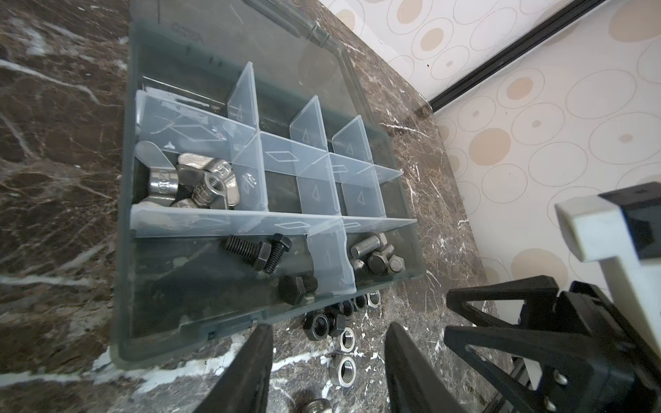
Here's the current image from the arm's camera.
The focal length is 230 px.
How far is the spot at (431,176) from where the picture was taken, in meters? About 0.549 m.
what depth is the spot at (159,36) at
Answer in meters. About 0.165 m.
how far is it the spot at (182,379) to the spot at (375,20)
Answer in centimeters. About 68.3 cm.
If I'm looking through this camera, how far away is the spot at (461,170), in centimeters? About 72.8 cm.
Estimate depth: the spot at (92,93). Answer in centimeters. About 16.4 cm.
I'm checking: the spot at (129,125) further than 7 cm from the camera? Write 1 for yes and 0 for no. 1
